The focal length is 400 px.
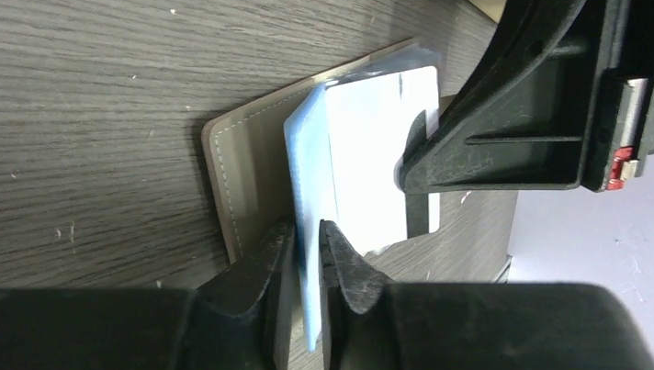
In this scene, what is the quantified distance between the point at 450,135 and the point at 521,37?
54mm

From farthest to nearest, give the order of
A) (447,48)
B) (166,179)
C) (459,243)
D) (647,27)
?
(459,243), (447,48), (647,27), (166,179)

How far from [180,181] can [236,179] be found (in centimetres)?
1.9

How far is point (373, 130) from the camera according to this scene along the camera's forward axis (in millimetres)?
176

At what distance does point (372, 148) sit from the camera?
0.18 meters

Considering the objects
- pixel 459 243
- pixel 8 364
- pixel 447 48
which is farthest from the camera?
pixel 459 243

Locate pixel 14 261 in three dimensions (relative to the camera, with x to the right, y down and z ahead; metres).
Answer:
(-0.069, 0.017, 0.085)

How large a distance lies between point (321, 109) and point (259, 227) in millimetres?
52

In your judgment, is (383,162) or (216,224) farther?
(383,162)

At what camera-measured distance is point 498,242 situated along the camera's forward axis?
21.61 inches

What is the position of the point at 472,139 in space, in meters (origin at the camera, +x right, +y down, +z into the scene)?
(0.065, -0.021, 0.181)

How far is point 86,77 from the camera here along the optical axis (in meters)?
0.09

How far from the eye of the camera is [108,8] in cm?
9.0

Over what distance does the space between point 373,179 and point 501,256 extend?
48.6cm

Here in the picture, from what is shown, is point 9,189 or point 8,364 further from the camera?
point 9,189

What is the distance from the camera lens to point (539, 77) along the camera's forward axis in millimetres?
173

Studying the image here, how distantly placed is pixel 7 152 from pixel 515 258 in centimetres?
70.3

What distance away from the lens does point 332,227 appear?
0.13m

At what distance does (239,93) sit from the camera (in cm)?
12.8

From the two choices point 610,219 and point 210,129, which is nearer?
point 210,129

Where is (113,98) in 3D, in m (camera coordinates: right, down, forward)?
(-0.053, -0.021, 0.095)

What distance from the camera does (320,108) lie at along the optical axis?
0.15 metres

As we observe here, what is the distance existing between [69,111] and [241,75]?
0.05 metres
